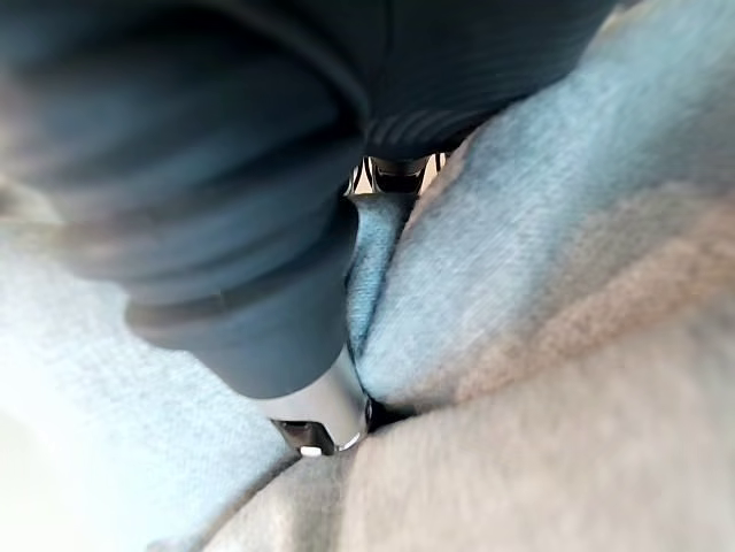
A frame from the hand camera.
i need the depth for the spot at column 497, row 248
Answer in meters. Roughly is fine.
Roughly 0.07 m.

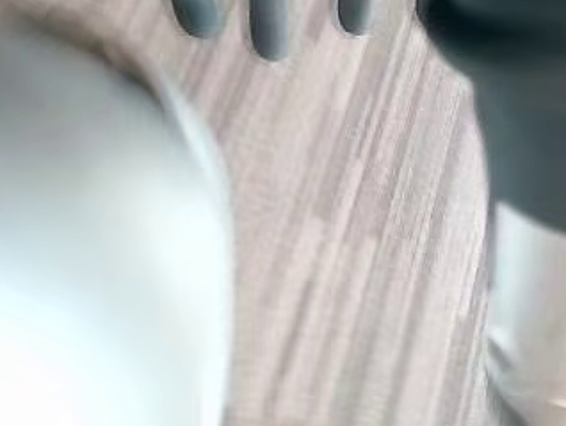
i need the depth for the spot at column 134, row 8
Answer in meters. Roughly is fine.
Roughly 0.64 m.

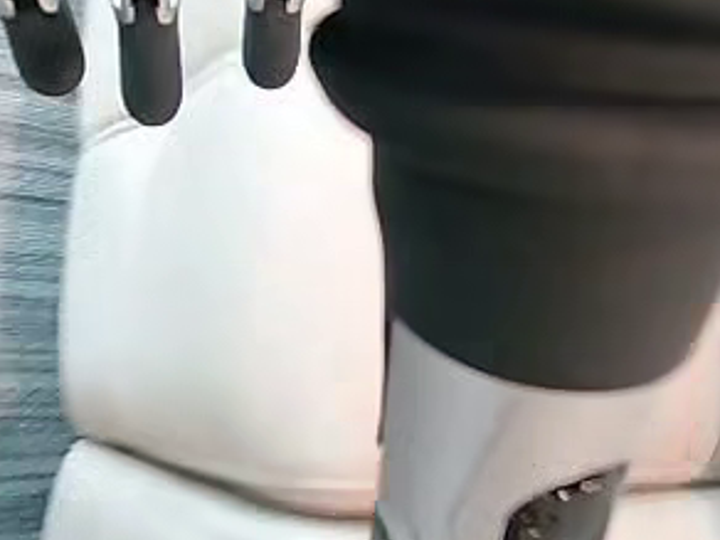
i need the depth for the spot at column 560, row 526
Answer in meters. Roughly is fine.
Roughly 0.07 m.

